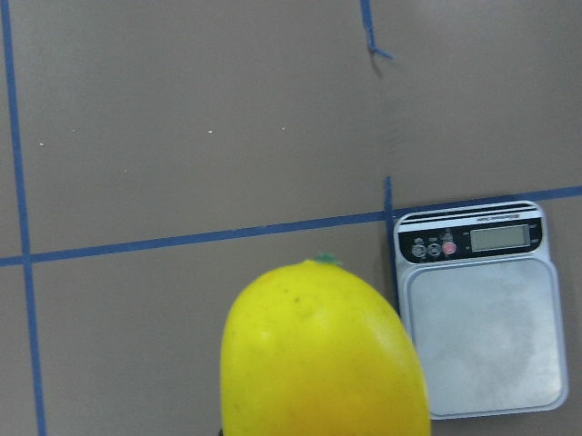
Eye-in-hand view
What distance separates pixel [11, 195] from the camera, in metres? Approximately 0.474 metres.
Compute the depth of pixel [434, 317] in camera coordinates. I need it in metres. Approximately 0.404 metres.
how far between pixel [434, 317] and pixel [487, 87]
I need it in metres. Approximately 0.244 metres.
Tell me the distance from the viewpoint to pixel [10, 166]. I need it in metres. Approximately 0.474 metres.
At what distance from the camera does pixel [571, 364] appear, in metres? Approximately 0.428 metres.
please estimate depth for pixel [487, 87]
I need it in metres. Approximately 0.440 metres.
